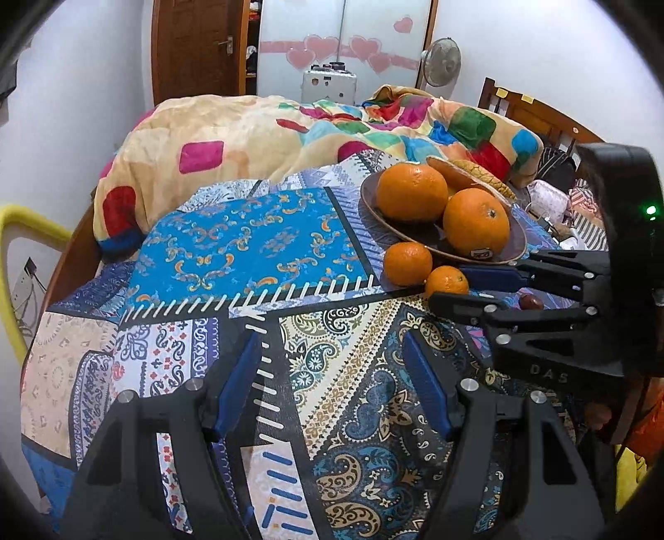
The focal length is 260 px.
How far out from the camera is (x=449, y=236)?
0.193 metres

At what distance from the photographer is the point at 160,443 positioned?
0.290ft

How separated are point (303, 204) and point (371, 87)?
80.76 inches

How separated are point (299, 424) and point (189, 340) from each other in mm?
86

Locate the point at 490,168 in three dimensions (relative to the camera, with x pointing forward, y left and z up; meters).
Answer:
(0.571, -0.437, 0.274)

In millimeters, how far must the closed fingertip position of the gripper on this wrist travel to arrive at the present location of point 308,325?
32

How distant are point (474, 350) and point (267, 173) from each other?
1.357ft

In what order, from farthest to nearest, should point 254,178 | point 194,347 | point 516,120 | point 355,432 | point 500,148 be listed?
point 516,120 > point 500,148 > point 254,178 > point 194,347 > point 355,432

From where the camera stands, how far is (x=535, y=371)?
0.247 ft

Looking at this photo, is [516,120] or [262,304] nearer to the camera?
[262,304]

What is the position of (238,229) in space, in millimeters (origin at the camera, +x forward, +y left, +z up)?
(221, 86, 35)

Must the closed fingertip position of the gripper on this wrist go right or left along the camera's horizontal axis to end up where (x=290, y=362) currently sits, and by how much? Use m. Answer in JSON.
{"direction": "left", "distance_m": 0.024}

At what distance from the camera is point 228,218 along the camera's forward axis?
9.00 inches

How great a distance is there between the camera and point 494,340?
0.097 m

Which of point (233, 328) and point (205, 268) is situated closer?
point (233, 328)

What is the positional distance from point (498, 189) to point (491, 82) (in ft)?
5.458

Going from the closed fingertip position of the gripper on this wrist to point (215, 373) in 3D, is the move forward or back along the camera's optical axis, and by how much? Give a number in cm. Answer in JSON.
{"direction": "back", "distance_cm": 4.9}

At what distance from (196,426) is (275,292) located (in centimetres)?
12.4

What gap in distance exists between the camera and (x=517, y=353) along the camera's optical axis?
82 mm

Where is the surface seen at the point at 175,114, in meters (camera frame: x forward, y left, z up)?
(0.452, 0.386, 0.374)

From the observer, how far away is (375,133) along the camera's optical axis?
22.77 inches

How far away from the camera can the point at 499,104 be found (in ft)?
3.696

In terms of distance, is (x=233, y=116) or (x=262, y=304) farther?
(x=233, y=116)

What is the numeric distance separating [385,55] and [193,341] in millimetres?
2304

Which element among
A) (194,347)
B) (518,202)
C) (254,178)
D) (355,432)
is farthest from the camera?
(518,202)

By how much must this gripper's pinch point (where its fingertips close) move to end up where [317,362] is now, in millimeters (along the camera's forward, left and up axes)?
(10, 9, -20)

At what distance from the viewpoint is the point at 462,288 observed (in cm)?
15.9
